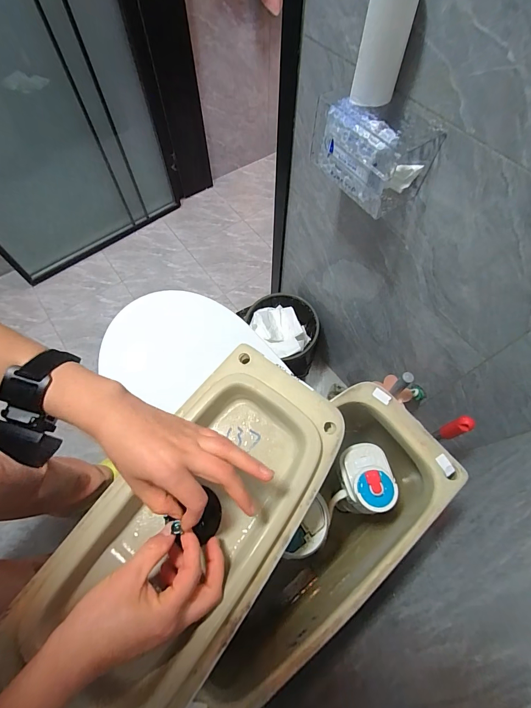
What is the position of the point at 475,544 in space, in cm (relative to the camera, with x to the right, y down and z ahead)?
(27.7, 24.8, 45.1)

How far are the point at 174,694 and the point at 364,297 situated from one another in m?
0.771

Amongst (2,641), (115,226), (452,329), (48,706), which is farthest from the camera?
(115,226)

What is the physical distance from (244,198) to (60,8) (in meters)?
0.952

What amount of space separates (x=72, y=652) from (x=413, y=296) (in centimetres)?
70.9

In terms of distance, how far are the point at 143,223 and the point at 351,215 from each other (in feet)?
3.880

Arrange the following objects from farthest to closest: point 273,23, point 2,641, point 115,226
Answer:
1. point 115,226
2. point 273,23
3. point 2,641

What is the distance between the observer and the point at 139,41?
1108mm

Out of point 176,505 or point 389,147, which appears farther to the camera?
point 389,147

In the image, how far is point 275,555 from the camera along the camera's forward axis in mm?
349

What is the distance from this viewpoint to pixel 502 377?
0.617m

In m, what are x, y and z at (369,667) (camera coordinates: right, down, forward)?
(0.118, 0.352, 0.399)

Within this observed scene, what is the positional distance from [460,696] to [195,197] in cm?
182.3

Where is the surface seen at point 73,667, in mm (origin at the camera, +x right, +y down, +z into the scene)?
(-138, 226, 261)

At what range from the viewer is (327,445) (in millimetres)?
387

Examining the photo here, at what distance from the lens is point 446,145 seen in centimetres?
46.3

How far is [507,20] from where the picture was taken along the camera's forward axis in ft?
1.124

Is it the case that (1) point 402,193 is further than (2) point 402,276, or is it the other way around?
(2) point 402,276

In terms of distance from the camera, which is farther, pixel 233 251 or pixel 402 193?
pixel 233 251

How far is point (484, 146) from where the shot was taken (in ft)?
1.393

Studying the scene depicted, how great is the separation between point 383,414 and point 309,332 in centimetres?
69.8

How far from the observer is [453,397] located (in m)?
0.765

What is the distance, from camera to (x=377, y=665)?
1.279 ft
